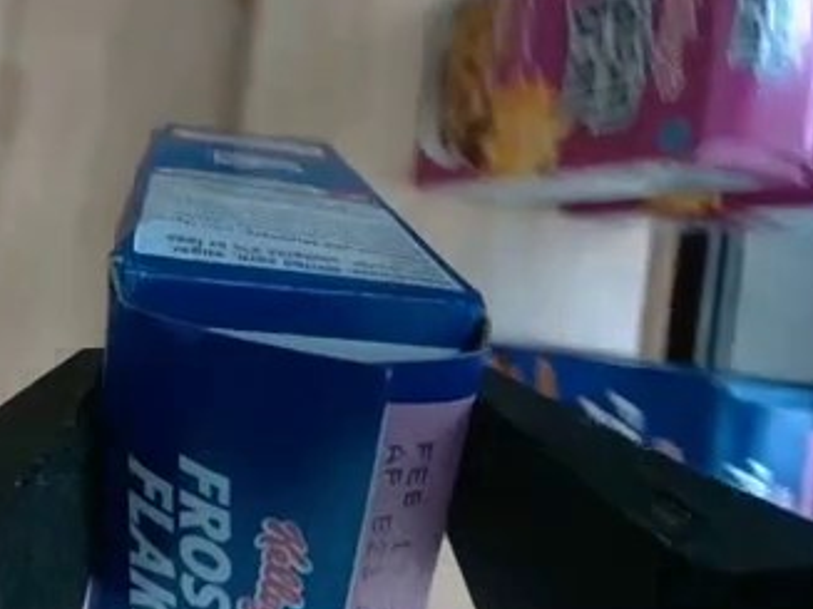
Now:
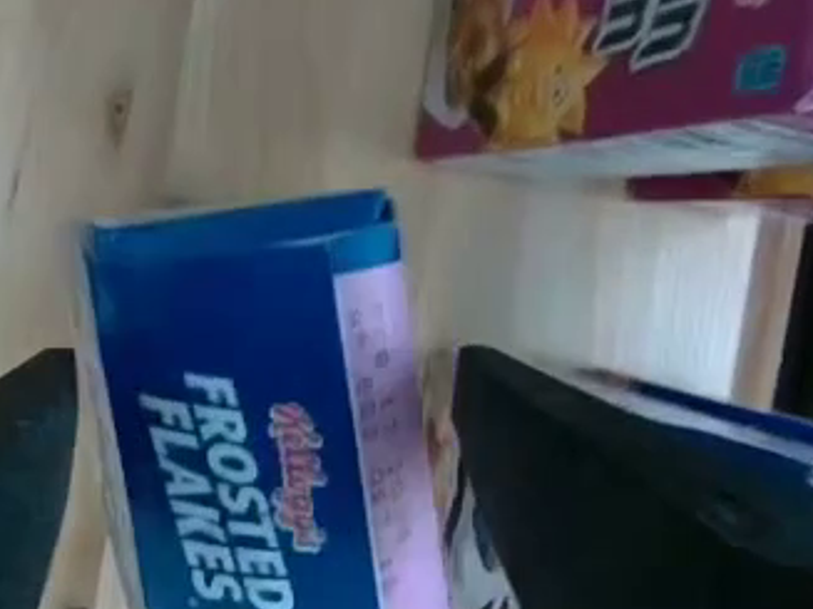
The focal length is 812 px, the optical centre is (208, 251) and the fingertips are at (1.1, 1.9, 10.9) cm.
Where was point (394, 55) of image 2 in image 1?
[394, 110]
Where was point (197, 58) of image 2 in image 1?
[255, 113]
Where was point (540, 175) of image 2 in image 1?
[504, 198]
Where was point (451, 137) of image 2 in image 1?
[446, 171]
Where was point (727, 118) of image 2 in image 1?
[653, 163]
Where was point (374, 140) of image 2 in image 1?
[379, 173]
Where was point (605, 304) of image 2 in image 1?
[545, 292]
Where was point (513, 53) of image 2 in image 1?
[497, 113]
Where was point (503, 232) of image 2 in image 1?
[477, 240]
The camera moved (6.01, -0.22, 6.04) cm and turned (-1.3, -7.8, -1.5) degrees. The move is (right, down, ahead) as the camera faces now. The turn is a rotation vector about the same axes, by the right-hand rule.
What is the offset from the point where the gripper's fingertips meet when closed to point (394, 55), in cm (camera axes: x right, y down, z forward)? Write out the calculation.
Same point in image 1: (394, 110)
Lens distortion: small
Corrected for the turn = (394, 110) rotated by (1.3, 7.8, 1.5) degrees = (520, 91)
Parallax in x = 520 − 394 = 126 px
Pixels from centre = 520 − 208 = 312 px
Depth = (focal length × move right − pixels from centre × move ahead) ÷ parallax = (812 × 6.01 − 312 × 6.04) ÷ 126 = (4880.12 − 1884.48) ÷ 126 = 2995.64 ÷ 126 = 23.8 cm
Right of the camera = (x − centre x) × depth ÷ focal length = (394 − 208) × 23.8 ÷ 812 = 5.5 cm
Down from the camera = (y − centre y) × depth ÷ focal length = (55 − 251) × 23.8 ÷ 812 = -5.7 cm
Offset = (right, down, depth) − fingertips = (5.5, -5.7, 23.8) − (1.1, 1.9, 10.9) = (4.4, -7.6, 12.9) cm
Between the fingers? no
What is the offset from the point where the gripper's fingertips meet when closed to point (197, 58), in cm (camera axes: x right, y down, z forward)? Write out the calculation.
Same point in image 1: (255, 113)
Lens distortion: small
Corrected for the turn = (255, 113) rotated by (1.3, 7.8, 1.5) degrees = (372, 94)
Parallax in x = 372 − 197 = 175 px
Pixels from centre = 372 − 208 = 164 px
Depth = (focal length × move right − pixels from centre × move ahead) ÷ parallax = (812 × 6.01 − 164 × 6.04) ÷ 175 = (4880.12 − 990.56) ÷ 175 = 3889.56 ÷ 175 = 22.2 cm
Right of the camera = (x − centre x) × depth ÷ focal length = (197 − 208) × 22.2 ÷ 812 = -0.3 cm
Down from the camera = (y − centre y) × depth ÷ focal length = (58 − 251) × 22.2 ÷ 812 = -5.3 cm
Offset = (right, down, depth) − fingertips = (-0.3, -5.3, 22.2) − (1.1, 1.9, 10.9) = (-1.4, -7.2, 11.3) cm
Between the fingers? no
